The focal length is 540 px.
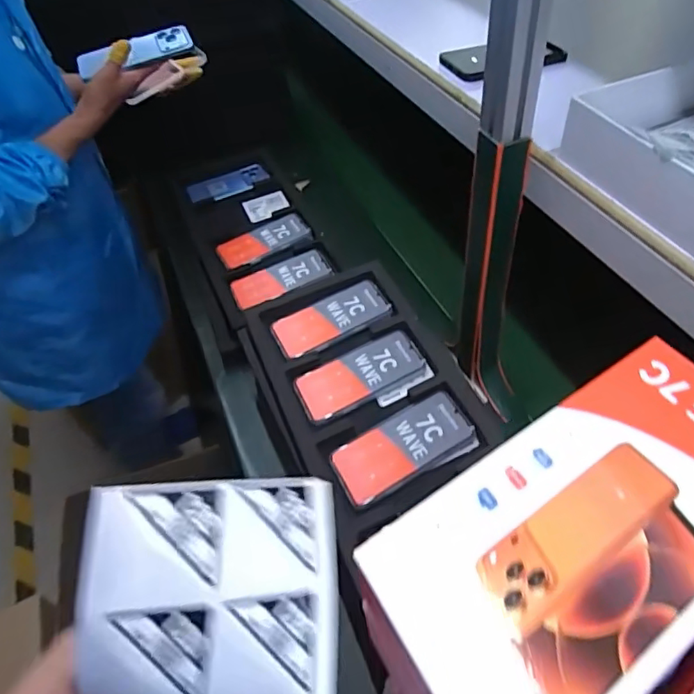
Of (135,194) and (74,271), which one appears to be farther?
(135,194)

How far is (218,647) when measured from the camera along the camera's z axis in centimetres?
21.4

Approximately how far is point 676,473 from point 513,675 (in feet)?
0.33

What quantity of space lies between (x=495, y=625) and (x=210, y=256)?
0.93 m

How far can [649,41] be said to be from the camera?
35.05 inches

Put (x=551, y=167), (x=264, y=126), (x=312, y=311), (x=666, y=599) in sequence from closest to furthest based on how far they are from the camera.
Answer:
(x=666, y=599), (x=551, y=167), (x=312, y=311), (x=264, y=126)

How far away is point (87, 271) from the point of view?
921 millimetres

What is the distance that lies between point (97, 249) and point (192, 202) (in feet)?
0.90

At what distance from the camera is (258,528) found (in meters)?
0.23

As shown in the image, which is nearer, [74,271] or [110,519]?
[110,519]

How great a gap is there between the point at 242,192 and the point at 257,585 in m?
1.02

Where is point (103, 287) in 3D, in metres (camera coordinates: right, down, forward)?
(-0.394, -0.110, 0.954)

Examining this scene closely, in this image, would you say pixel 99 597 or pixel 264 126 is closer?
pixel 99 597

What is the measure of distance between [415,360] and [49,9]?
0.99m

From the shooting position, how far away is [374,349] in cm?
76.1

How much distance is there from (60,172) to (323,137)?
743mm

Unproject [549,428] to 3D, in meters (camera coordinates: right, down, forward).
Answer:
(0.092, 0.035, 0.241)

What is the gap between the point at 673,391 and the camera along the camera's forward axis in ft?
0.80

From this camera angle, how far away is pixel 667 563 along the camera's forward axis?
20.2cm

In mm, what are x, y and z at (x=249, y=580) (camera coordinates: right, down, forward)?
(-33, 82, 221)

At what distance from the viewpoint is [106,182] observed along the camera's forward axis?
958mm

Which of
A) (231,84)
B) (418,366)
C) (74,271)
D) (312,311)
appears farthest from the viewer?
(231,84)

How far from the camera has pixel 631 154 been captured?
427mm
